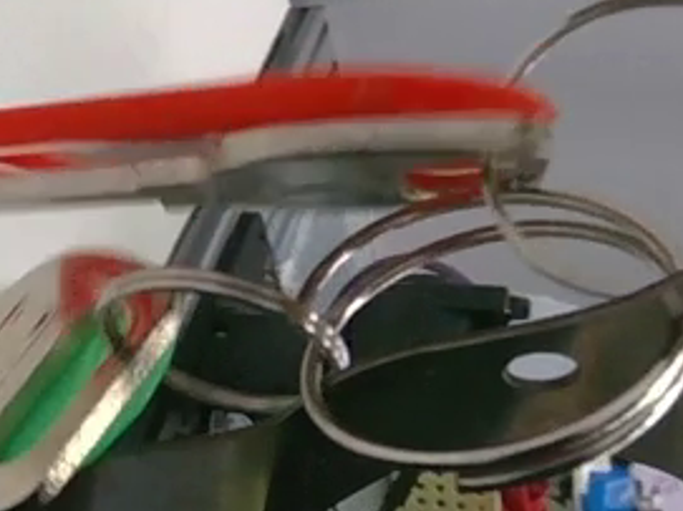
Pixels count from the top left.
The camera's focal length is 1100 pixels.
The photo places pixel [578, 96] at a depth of 74.3 cm.
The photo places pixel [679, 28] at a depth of 70.4 cm.
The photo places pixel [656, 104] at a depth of 74.1 cm.
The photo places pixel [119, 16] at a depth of 46.4 cm.
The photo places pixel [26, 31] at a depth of 39.1 cm.
